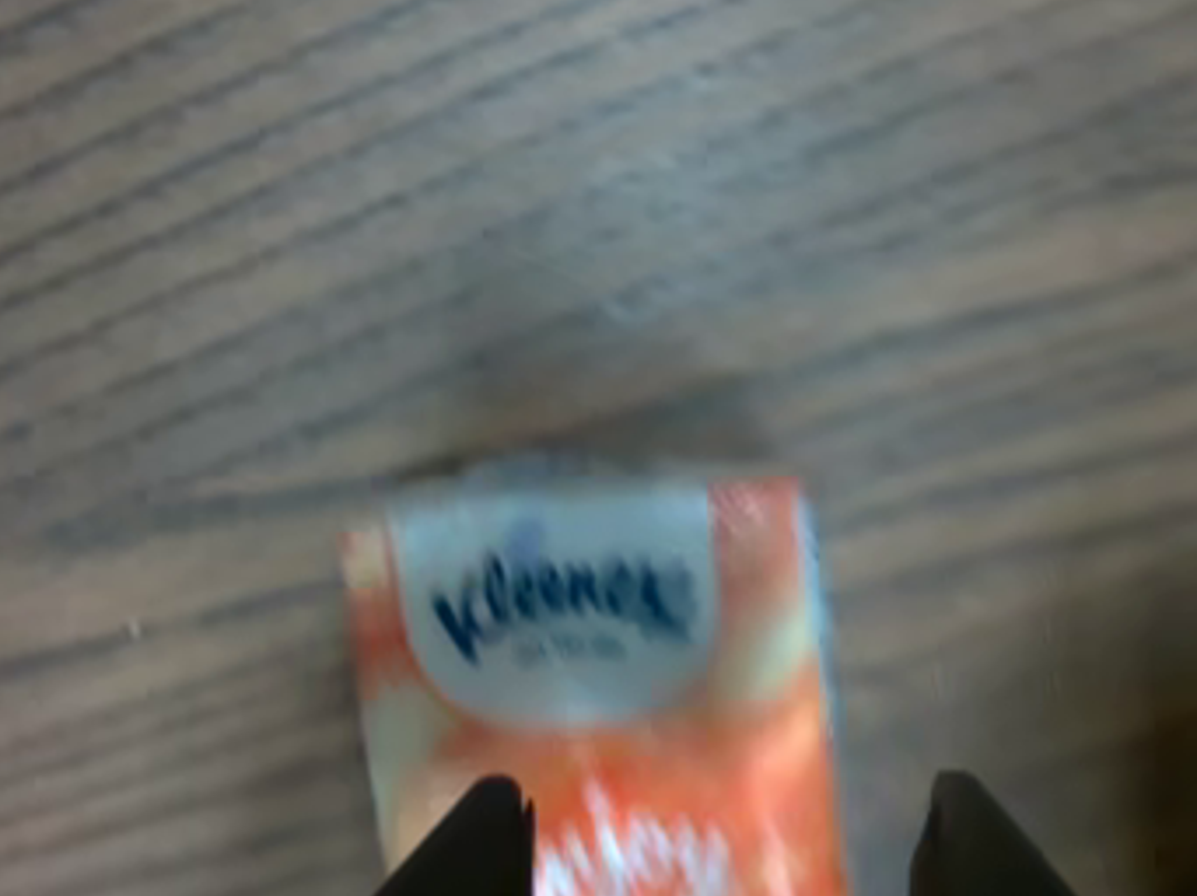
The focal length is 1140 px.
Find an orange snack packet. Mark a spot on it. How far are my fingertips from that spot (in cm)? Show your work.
Where the fingertips would meet: at (699, 839), depth ≈ 9.5 cm
Orange snack packet: at (586, 610), depth ≈ 12.5 cm
Ahead = object depth - fingertip depth = 12.5 - 9.5 = 3.0 cm
Right of the fingertips ≈ -1.3 cm
Down from the fingertips ≈ -1.5 cm
Straight-line distance = sqrt(ahead^2 + right^2 + down^2) = sqrt(3.0^2 + (-1.3)^2 + (-1.5)^2) = 3.6 cm
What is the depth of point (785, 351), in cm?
14.9
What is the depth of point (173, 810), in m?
0.143
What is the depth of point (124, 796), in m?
0.143
